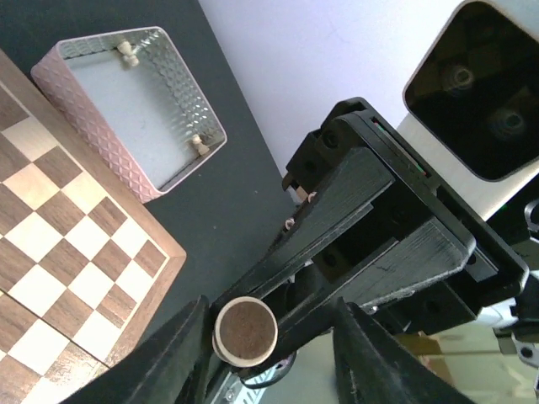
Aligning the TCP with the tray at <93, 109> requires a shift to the left.
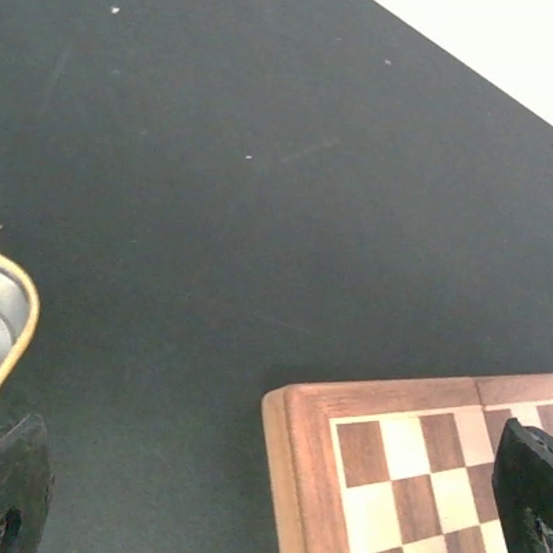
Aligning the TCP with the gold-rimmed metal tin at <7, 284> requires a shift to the left.
